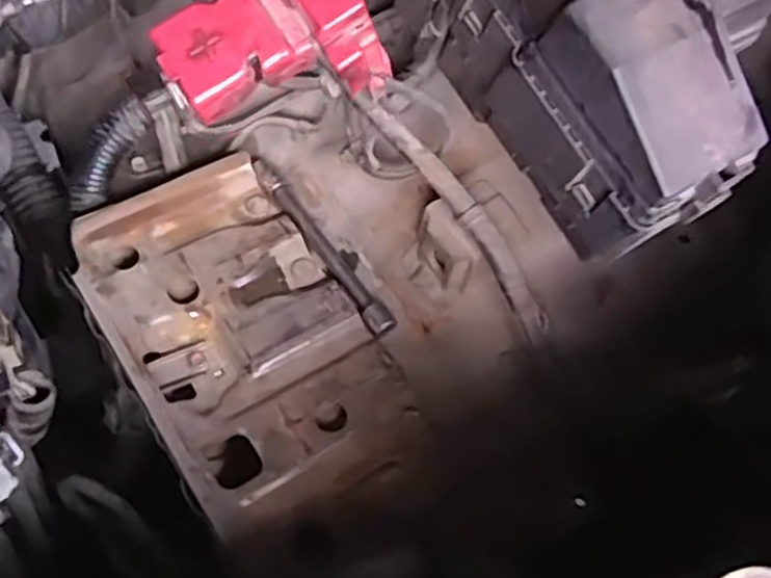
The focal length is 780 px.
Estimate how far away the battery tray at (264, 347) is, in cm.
51.3
